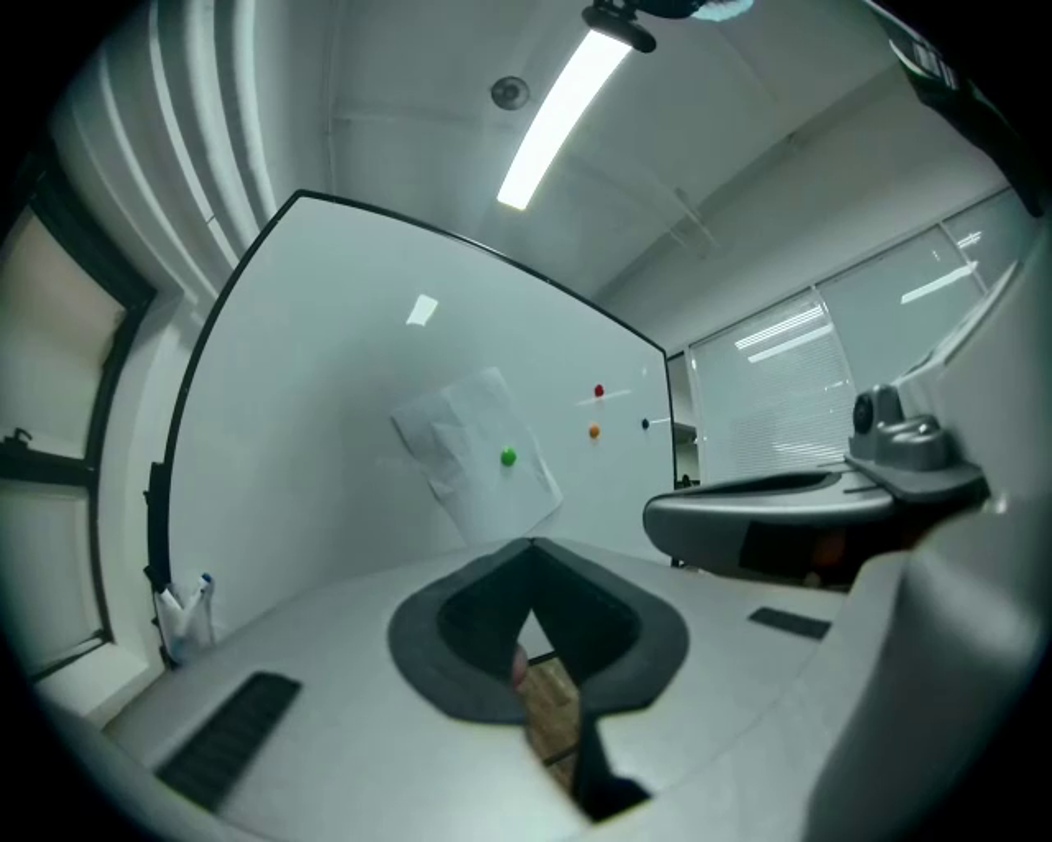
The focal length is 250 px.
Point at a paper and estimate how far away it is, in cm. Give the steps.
Location: (477, 454)
Opposite edges: (429, 486), (531, 435)
Size in pixels = √((531 - 429)² + (486 - 435)²) = 114 px
Physical size ≈ 20.5 cm
Depth = focal length × physical size / size in pixels = 250 × 20.5 / 114 = 45.0 cm
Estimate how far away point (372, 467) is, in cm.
32.3
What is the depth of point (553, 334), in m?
0.57
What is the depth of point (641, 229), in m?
1.81
